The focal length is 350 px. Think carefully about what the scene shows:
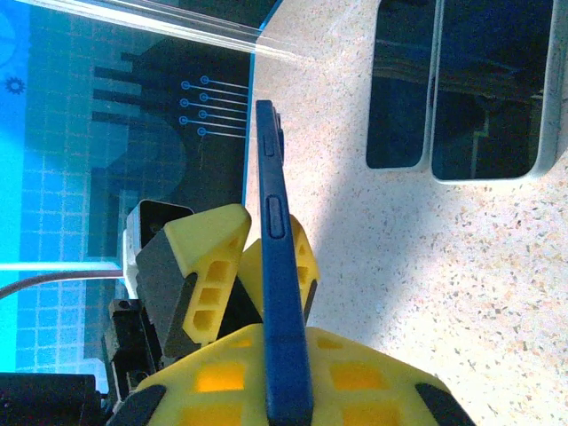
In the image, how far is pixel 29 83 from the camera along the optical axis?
2.100 ft

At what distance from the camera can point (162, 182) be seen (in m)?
0.73

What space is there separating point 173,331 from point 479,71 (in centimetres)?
21.5

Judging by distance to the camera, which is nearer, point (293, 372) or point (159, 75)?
point (293, 372)

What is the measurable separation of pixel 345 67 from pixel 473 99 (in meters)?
0.19

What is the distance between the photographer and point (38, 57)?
0.64 m

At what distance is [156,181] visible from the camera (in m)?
0.72

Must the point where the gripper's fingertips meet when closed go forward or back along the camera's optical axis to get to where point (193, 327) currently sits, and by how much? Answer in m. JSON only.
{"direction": "forward", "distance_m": 0.059}

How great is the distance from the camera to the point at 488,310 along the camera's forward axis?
7.73 inches

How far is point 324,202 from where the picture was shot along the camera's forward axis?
1.287ft

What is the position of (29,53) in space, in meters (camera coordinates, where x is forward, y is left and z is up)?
(0.638, 0.474, 0.302)

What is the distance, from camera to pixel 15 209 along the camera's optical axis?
25.23 inches

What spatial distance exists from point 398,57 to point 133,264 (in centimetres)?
24.5

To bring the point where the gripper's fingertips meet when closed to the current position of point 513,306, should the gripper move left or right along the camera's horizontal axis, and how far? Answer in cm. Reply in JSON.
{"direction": "right", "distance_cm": 12.0}

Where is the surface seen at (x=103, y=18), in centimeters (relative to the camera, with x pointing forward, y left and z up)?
(66.5, 35.2, 38.4)

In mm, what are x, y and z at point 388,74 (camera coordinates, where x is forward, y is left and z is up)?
(278, -83, 115)

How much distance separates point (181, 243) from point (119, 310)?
0.203 ft

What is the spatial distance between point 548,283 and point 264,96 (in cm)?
55.7

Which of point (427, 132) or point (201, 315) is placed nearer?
point (201, 315)

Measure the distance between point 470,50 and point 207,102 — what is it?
0.63 meters

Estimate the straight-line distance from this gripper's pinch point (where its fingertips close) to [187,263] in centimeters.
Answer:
6.8

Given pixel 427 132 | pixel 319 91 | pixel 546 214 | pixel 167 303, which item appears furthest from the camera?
pixel 319 91

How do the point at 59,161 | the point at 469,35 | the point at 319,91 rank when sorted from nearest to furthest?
the point at 469,35, the point at 319,91, the point at 59,161

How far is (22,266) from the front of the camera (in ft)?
2.13

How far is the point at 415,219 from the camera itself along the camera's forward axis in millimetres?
255

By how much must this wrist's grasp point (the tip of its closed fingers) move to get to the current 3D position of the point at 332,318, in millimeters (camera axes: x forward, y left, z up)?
(268, -48, -71)

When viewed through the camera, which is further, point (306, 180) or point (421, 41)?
point (306, 180)
